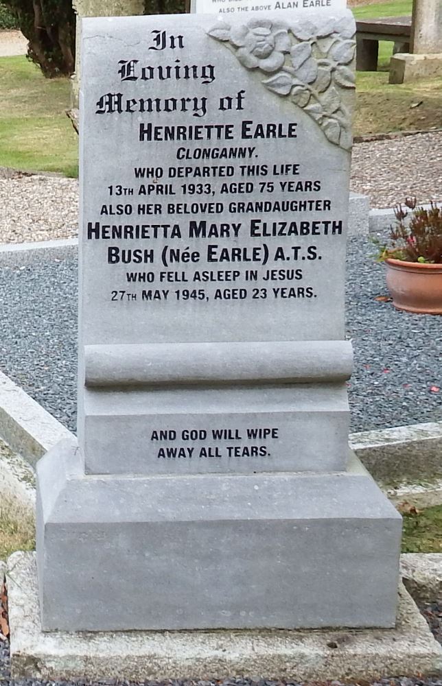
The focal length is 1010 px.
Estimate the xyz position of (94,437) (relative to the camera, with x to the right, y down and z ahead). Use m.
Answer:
(-0.37, 0.28, 2.98)

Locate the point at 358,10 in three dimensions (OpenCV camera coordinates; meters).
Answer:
(4.78, -11.54, 35.12)

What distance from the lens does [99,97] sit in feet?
9.13

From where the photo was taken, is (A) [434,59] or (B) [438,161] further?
(A) [434,59]

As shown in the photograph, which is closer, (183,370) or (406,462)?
(183,370)

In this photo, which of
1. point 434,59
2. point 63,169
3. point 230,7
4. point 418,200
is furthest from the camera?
point 434,59

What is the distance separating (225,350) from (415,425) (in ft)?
5.31

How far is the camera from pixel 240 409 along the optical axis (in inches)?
119

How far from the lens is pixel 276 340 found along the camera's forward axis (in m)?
3.00

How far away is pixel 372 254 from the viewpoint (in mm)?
7703

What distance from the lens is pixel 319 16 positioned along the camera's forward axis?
279cm

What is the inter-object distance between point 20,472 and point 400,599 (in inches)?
67.3

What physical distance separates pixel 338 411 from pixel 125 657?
3.09 feet

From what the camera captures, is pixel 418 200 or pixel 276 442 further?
pixel 418 200

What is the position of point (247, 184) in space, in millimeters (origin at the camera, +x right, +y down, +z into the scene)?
(75, -450, 2881)

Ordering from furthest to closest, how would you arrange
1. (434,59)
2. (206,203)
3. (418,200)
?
(434,59) > (418,200) > (206,203)

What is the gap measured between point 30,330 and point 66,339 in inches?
11.5

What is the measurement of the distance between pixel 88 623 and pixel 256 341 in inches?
38.3

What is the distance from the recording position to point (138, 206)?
2.86 meters

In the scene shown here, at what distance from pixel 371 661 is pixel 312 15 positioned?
1.84m

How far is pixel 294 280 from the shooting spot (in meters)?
2.96

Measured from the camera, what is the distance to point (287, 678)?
2.89 m

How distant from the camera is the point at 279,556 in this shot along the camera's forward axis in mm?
2992
